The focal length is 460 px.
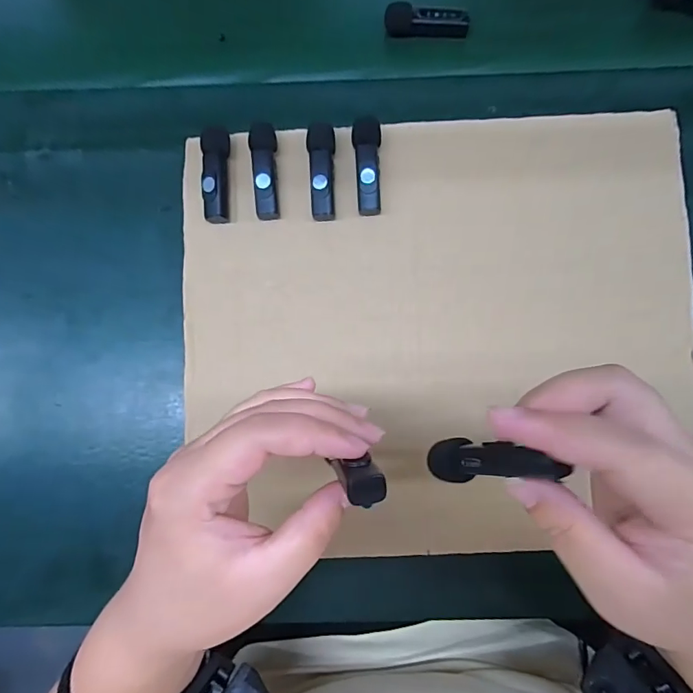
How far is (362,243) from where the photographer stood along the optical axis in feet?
1.07

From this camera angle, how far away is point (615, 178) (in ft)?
1.02

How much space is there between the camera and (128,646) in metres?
0.19

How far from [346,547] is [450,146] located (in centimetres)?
28.2

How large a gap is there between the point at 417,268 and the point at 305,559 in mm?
208

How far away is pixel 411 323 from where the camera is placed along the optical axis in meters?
0.32

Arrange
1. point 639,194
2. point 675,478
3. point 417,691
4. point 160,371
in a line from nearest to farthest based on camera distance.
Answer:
point 675,478
point 417,691
point 639,194
point 160,371

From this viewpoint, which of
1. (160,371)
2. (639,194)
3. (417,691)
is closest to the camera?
(417,691)

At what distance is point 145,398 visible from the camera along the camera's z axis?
0.35 m

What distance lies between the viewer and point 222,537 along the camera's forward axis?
177mm

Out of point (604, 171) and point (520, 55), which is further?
point (520, 55)

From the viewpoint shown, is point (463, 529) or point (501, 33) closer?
point (463, 529)

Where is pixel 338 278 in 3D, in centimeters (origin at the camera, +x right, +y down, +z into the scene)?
(-0.5, -4.7, 32.5)

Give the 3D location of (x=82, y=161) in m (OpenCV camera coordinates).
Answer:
(-0.203, -0.142, 0.375)

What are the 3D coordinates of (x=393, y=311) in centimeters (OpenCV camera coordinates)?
(3.3, -2.4, 32.1)

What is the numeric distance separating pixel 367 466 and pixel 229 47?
364 mm

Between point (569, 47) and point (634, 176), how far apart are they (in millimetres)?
140

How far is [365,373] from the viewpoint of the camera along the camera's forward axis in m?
0.32

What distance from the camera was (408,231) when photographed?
325 mm

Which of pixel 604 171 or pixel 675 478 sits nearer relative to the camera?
pixel 675 478

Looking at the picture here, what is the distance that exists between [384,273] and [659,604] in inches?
9.33

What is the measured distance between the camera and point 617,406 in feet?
0.53

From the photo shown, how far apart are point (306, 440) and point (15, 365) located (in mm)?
302
